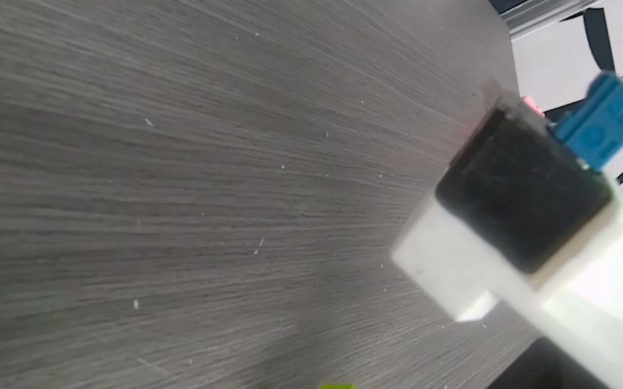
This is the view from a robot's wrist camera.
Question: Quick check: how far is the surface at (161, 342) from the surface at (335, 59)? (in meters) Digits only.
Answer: 0.192

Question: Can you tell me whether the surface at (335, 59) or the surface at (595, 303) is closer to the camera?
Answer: surface at (595, 303)

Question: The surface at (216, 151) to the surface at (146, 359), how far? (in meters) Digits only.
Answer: 0.084

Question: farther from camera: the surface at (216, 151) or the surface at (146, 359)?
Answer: surface at (216, 151)

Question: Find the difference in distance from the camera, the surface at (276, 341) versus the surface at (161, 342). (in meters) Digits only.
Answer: 0.036

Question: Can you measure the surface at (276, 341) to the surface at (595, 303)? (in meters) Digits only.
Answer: 0.135

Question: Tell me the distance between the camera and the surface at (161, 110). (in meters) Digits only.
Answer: 0.178

